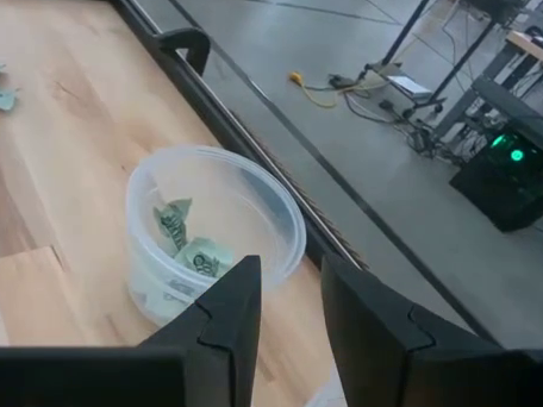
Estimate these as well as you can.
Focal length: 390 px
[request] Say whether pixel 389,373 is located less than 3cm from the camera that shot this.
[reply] No
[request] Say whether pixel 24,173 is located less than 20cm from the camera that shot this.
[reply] No
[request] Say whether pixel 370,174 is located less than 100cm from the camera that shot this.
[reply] No
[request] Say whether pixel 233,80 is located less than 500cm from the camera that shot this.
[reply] Yes
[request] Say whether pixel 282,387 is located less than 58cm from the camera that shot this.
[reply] Yes
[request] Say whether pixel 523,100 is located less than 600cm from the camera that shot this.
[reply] Yes
